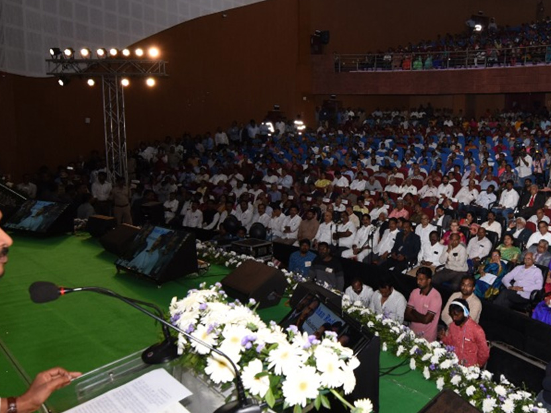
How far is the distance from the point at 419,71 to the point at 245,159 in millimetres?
7337

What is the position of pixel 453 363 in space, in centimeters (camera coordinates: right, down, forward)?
(116, 102, 370)

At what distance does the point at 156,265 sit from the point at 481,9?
81.9 ft

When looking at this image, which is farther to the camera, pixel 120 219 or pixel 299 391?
pixel 120 219

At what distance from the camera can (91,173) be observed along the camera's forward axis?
43.7ft

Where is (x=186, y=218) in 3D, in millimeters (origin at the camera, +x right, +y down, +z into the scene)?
(-1770, 234, 11257)

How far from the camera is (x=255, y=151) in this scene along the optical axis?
54.2 ft

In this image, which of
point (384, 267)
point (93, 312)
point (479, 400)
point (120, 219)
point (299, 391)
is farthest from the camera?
point (120, 219)

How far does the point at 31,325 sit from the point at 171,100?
13557 millimetres

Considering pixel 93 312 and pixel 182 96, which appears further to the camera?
pixel 182 96

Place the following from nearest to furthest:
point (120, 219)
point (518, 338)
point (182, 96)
point (518, 338), point (120, 219), point (182, 96)

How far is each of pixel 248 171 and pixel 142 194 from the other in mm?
2928

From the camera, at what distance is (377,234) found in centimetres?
933

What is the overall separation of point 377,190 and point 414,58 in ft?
28.7

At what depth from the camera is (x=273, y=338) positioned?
6.43 feet

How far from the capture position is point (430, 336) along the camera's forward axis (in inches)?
227

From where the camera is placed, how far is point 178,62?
1734 centimetres

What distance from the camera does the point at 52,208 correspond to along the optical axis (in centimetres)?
779

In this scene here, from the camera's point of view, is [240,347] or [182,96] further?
[182,96]

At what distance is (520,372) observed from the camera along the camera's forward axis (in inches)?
192

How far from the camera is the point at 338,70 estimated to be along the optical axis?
20.7 metres

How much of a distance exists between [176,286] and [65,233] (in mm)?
3049

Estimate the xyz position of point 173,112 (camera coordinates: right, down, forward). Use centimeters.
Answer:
(-308, -284, 1734)
